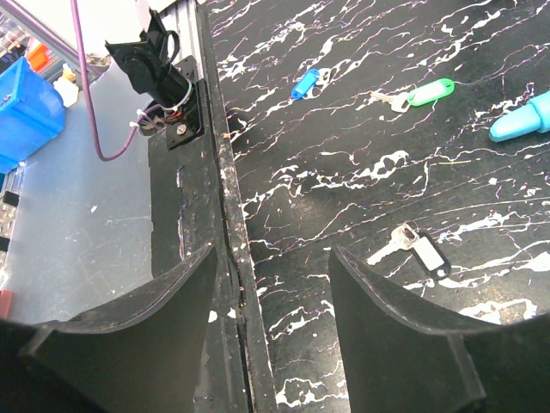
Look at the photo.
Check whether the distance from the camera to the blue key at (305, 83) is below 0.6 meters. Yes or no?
yes
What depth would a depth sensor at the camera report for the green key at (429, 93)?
approximately 0.365 meters
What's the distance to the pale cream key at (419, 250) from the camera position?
approximately 0.310 meters
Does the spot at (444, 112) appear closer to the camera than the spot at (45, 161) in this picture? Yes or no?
yes
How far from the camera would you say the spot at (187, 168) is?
approximately 0.511 meters
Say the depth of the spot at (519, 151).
approximately 0.305 meters
